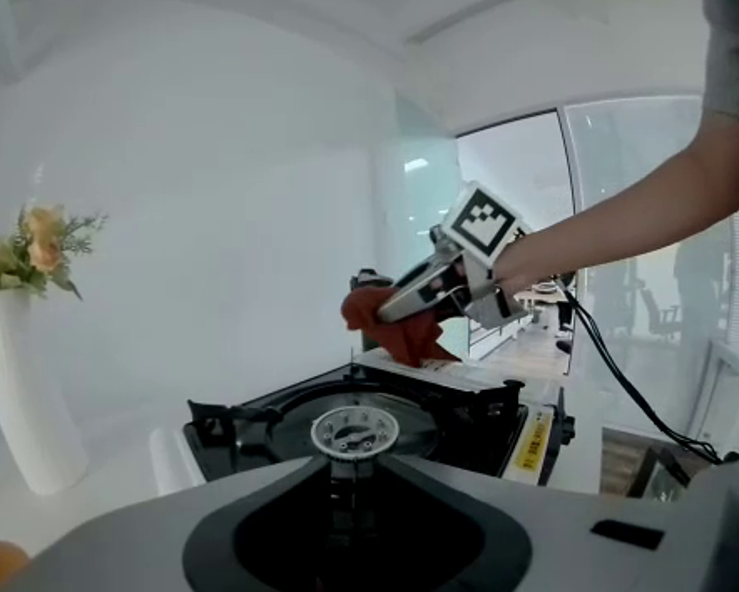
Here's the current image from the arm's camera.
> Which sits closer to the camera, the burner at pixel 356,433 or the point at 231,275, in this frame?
I'd say the burner at pixel 356,433.
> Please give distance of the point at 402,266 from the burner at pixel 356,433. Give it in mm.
roughly 1384 mm
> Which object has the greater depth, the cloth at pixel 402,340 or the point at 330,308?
Farther: the point at 330,308
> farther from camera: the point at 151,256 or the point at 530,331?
That's the point at 530,331.
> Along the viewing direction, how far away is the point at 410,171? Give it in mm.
It's roughly 1556 mm from the lens.
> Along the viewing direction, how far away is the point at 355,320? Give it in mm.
323 mm from the camera.
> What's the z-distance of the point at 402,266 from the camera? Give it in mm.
Approximately 1519 mm.
